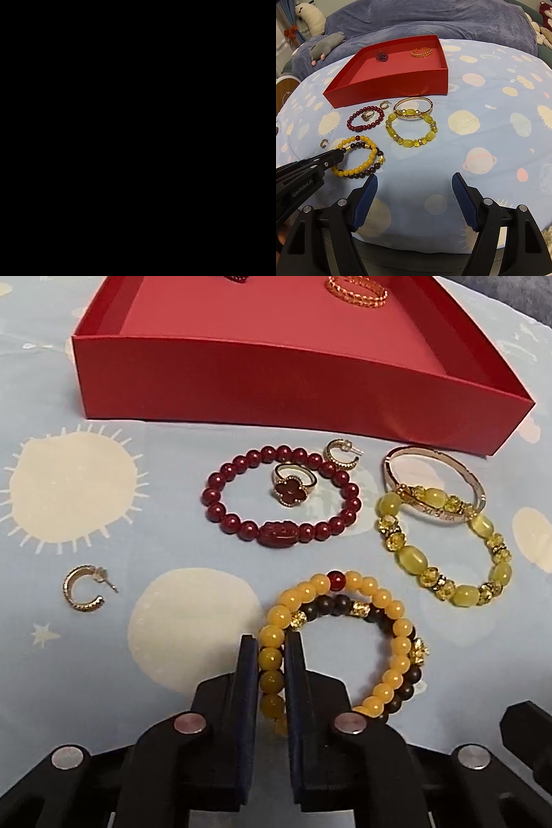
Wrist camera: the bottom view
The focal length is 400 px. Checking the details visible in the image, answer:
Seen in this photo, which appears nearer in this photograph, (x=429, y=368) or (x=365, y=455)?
(x=365, y=455)

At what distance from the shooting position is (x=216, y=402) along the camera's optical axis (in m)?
0.175

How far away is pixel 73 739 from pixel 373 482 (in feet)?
0.562

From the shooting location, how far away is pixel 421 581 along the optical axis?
169 millimetres

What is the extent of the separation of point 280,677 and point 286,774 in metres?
0.035

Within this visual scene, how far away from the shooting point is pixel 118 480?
16.2 centimetres

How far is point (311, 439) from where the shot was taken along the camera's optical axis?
7.70 inches

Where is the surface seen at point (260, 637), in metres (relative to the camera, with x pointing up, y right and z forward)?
(-0.028, -0.005, 0.129)

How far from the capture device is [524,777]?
0.435ft

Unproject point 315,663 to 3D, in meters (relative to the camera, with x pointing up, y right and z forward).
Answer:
(-0.041, 0.015, 0.143)

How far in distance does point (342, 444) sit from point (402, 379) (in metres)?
0.046

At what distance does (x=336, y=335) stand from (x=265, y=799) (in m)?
0.278

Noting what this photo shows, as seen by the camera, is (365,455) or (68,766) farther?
(365,455)

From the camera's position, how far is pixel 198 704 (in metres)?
0.088

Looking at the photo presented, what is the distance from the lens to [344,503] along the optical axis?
18.0 cm

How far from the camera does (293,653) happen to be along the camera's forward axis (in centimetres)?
10.7

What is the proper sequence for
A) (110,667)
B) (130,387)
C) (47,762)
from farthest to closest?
(130,387) → (110,667) → (47,762)

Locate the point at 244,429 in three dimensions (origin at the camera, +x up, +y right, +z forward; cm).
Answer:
(6.0, -1.5, 19.0)

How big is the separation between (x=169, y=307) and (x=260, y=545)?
0.637ft

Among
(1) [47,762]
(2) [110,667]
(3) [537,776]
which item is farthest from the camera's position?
(2) [110,667]

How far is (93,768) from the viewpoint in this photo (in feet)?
0.224

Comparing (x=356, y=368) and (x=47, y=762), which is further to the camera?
(x=356, y=368)

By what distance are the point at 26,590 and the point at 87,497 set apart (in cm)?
4.7
